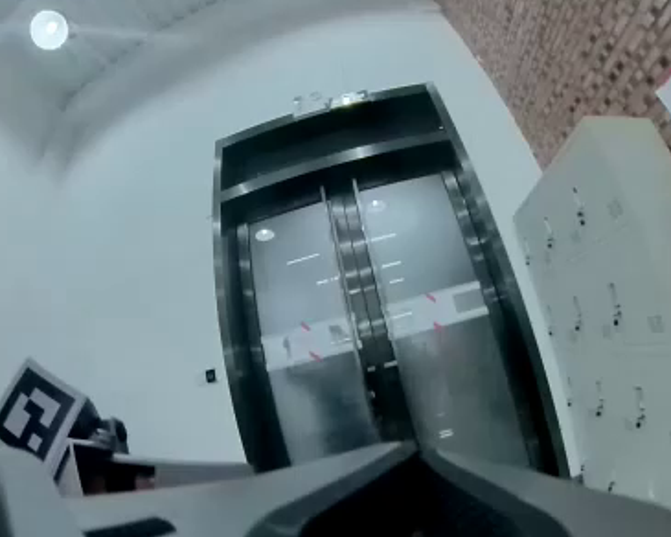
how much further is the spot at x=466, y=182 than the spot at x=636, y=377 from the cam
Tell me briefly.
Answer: About 1.25 meters further away.
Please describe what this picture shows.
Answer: The picture shows a tilted view of a dark-framed pair of glass doors in a white wall, with pale lockers and a brick surface to the right and parts of a gripper at the bottom.
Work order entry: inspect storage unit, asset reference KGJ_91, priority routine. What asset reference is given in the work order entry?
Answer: The asset reference given is KGJ_91.
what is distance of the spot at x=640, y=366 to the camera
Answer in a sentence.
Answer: The camera is 0.59 meters from the spot at x=640, y=366.
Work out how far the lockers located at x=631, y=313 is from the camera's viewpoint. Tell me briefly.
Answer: Depth: 0.64 meters.
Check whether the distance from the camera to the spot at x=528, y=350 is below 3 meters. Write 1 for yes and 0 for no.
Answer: 1
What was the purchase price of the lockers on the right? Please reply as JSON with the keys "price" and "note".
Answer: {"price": null, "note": "The purchase price cannot be determined from the photo."}
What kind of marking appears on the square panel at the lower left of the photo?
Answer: The panel bears a blocky black-and-white pattern resembling a fiducial marker.
